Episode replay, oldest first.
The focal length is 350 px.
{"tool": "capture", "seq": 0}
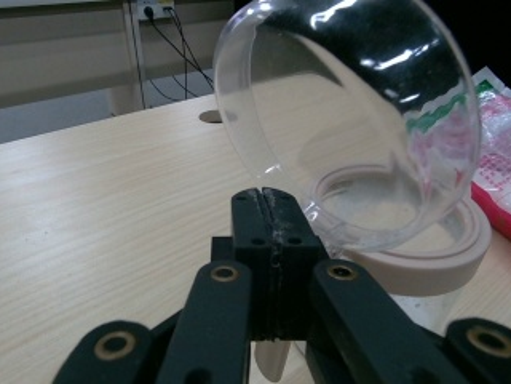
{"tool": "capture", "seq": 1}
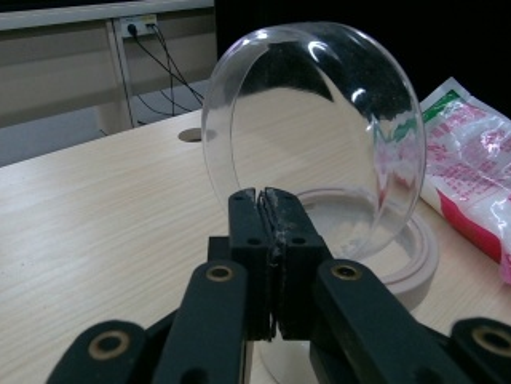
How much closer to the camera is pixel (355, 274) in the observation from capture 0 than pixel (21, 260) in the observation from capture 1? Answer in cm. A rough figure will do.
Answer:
19 cm.
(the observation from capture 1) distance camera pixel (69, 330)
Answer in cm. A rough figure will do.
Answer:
21 cm.
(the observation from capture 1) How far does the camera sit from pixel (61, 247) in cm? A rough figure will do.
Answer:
28 cm.
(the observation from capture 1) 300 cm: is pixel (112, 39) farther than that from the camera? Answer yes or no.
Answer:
No.
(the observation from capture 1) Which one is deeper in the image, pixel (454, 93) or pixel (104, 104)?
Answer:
Pixel (104, 104).
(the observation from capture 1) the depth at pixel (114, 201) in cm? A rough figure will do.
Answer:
34 cm.
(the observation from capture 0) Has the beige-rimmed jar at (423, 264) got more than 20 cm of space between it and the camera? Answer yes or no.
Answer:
No.
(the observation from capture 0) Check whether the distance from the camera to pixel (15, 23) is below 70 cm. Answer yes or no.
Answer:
No.
